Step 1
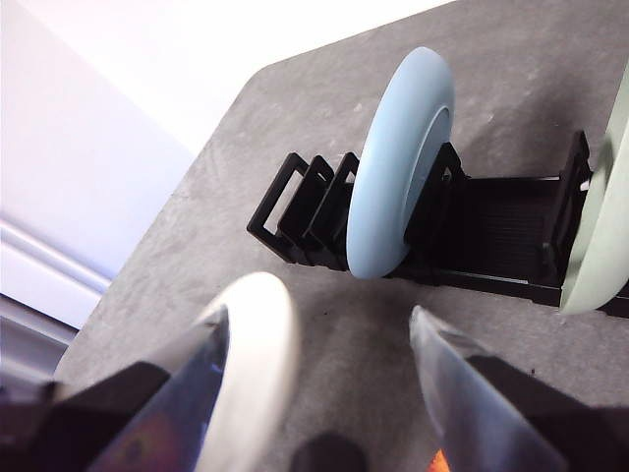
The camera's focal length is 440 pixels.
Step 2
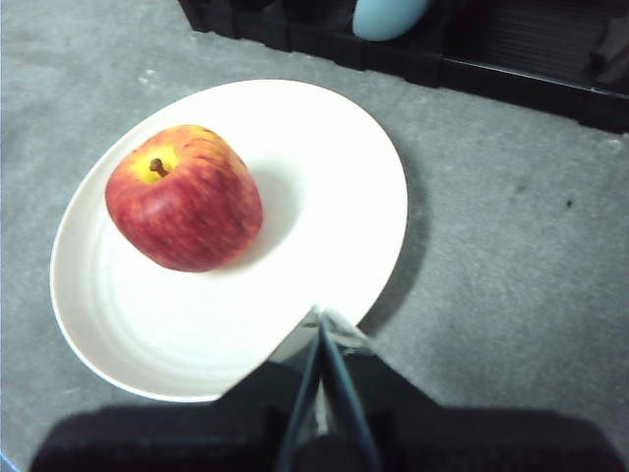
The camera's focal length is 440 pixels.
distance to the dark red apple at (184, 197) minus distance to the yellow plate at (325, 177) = -6.8 cm.
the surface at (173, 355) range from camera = 22.4 cm.
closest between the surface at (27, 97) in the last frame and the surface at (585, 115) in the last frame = The surface at (585, 115) in the last frame.
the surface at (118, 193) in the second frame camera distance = 21.0 cm.
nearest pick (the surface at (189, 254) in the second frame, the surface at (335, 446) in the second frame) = The surface at (335, 446) in the second frame.
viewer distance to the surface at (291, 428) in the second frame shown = 8.1 cm.
